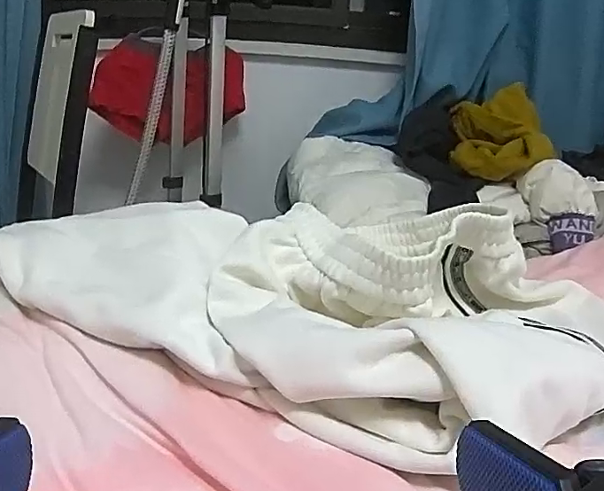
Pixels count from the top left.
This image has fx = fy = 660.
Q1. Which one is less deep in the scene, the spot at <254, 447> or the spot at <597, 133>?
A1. The spot at <254, 447>

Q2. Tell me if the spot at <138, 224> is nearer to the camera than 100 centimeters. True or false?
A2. True

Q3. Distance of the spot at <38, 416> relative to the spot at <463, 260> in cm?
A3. 39.9 centimeters

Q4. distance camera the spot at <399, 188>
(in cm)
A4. 136.8 centimeters

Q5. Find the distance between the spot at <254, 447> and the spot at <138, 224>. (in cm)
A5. 30.4 centimeters

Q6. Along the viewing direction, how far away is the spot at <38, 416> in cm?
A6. 43.0 centimeters

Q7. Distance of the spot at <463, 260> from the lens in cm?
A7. 61.6 centimeters

